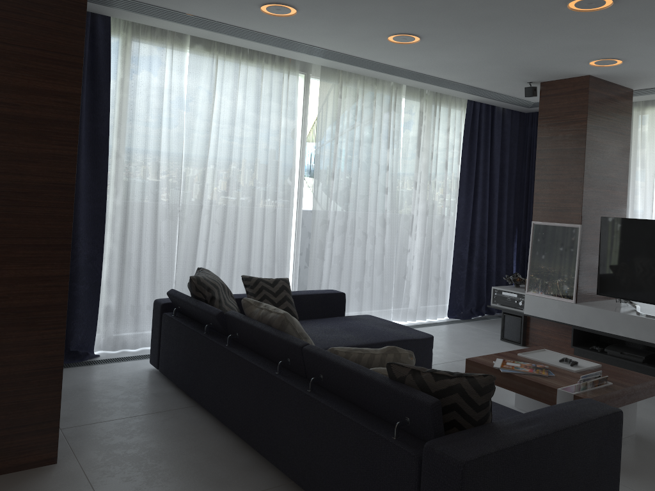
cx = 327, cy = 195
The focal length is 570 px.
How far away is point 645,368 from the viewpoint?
455 cm

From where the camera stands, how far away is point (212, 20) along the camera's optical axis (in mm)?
4144

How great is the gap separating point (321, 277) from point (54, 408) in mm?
3086

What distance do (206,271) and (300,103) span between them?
212cm

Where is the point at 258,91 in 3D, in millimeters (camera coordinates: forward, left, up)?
(5024, 617, 920)

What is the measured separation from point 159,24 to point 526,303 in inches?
161

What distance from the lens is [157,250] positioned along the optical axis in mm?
4532

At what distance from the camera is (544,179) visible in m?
5.38

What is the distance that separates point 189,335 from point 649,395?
278 cm

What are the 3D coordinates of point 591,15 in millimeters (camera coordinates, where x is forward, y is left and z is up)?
(3560, -1663, 1135)

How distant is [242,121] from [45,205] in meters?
2.59

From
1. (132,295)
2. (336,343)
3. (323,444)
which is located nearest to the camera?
(323,444)

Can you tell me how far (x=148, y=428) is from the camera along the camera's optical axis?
9.99 feet

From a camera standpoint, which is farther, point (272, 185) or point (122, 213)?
point (272, 185)

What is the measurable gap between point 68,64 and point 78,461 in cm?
184

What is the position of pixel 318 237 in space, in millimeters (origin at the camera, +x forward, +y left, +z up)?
(5464, 90, -410)

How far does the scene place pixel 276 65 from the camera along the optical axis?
5.19 meters

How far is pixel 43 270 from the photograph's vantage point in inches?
100

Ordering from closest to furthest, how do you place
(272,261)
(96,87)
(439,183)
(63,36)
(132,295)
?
(63,36) → (96,87) → (132,295) → (272,261) → (439,183)

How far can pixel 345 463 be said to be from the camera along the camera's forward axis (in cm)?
221

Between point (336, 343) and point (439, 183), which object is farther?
point (439, 183)

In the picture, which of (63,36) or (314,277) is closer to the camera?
(63,36)

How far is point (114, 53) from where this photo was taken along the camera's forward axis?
4341mm
